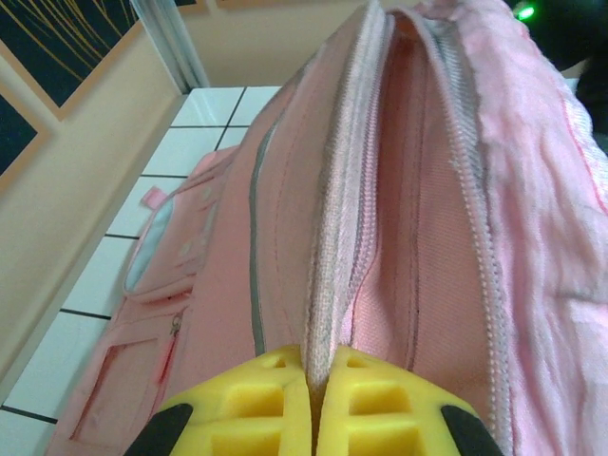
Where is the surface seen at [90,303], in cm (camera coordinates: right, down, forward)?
(-23.0, 8.0, 40.6)

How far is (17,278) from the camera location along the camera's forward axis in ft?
1.32

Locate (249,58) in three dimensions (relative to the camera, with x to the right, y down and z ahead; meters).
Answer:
(-0.086, -0.280, 0.609)

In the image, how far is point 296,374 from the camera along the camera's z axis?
0.248 feet

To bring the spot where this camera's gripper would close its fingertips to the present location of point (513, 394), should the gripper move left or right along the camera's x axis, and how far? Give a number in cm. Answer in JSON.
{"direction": "right", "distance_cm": 4.6}

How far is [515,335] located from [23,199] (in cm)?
47.9

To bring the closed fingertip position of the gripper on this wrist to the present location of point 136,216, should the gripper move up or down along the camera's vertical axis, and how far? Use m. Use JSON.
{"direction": "up", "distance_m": 0.052}

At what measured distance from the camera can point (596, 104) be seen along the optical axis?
196 millimetres

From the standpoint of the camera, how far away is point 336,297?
0.275 ft

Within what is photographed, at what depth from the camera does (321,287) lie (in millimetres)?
84

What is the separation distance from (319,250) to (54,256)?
46.4cm

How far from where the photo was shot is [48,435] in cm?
33.2

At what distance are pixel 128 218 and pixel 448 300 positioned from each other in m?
0.46

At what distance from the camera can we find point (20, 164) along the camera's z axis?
400 millimetres

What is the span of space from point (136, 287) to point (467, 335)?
1.225 feet

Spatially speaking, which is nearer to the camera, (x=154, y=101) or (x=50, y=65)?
(x=50, y=65)

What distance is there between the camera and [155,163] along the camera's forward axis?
1.722 feet

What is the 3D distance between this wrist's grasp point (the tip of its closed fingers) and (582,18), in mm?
212

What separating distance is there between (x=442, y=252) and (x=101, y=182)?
0.51 m

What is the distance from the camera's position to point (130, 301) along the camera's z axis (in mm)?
390

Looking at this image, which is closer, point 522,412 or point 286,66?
point 522,412

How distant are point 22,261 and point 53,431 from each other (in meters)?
0.18

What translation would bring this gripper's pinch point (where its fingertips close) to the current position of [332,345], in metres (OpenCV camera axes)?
(0.005, -0.010, -0.014)

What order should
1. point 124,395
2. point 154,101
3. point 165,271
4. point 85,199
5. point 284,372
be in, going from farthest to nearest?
point 154,101
point 85,199
point 165,271
point 124,395
point 284,372

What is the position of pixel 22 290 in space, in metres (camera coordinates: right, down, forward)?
(-0.307, 0.066, 0.408)

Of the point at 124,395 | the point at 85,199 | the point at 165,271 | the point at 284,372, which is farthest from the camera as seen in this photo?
the point at 85,199

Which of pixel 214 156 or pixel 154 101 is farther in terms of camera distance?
pixel 154 101
